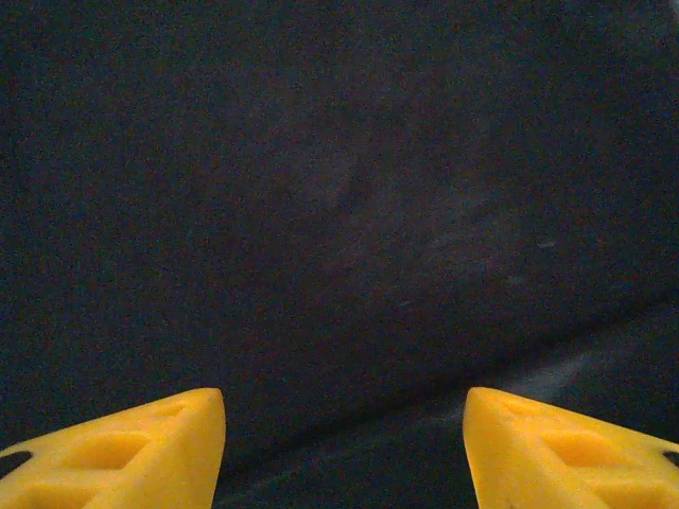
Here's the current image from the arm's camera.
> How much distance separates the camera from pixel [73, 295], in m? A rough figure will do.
approximately 0.14 m
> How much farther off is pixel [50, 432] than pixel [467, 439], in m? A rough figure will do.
approximately 0.06 m
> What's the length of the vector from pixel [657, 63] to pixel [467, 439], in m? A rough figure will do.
approximately 0.12 m
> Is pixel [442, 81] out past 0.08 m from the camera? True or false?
true
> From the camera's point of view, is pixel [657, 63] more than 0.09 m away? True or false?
true
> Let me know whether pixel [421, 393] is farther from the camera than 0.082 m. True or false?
true
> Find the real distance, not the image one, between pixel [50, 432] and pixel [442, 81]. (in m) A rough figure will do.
approximately 0.18 m
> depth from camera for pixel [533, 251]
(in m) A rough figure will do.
approximately 0.13 m
